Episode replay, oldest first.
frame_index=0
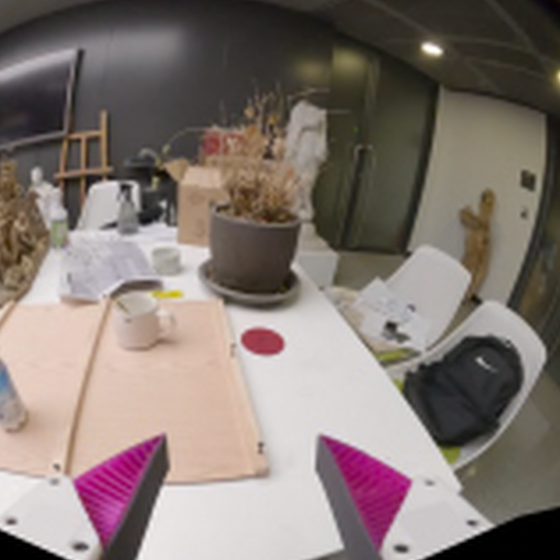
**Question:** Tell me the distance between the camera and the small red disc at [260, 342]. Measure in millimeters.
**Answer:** approx. 626 millimeters

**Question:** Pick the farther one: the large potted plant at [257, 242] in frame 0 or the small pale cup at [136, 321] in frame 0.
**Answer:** the large potted plant

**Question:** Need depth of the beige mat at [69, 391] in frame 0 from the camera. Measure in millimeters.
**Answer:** approx. 398 millimeters

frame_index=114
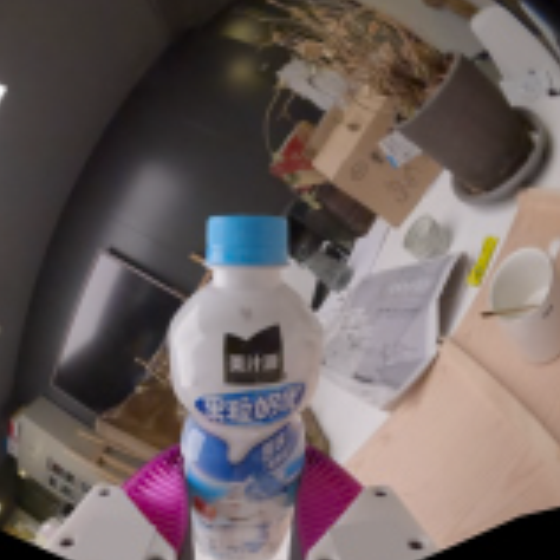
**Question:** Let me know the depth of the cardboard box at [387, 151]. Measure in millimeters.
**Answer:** approx. 675 millimeters

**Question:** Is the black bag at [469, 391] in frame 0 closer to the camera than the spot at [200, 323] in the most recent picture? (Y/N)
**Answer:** N

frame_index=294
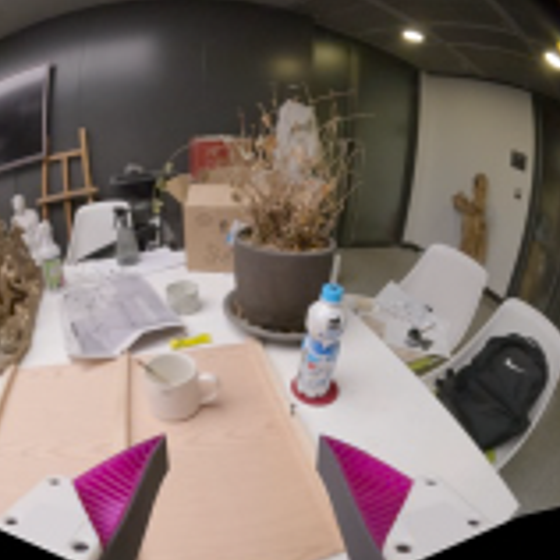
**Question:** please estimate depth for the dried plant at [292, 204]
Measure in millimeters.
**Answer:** approx. 632 millimeters

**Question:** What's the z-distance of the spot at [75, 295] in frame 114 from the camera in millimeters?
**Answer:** approx. 2374 millimeters

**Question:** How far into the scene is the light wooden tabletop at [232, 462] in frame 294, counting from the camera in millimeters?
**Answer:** approx. 383 millimeters

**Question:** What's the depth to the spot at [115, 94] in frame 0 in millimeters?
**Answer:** approx. 1980 millimeters

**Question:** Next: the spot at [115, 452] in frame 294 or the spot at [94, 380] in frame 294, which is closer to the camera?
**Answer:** the spot at [115, 452] in frame 294

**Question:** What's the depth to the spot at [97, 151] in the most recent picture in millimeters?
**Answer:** approx. 2016 millimeters

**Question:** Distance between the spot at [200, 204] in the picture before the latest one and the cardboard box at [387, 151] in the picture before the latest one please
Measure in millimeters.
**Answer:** approx. 1984 millimeters

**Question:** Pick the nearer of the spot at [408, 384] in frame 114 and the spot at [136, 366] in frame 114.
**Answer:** the spot at [408, 384] in frame 114

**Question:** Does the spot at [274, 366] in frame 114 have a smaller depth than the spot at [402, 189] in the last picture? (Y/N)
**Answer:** Y

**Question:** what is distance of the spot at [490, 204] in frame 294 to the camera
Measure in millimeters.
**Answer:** approx. 2848 millimeters

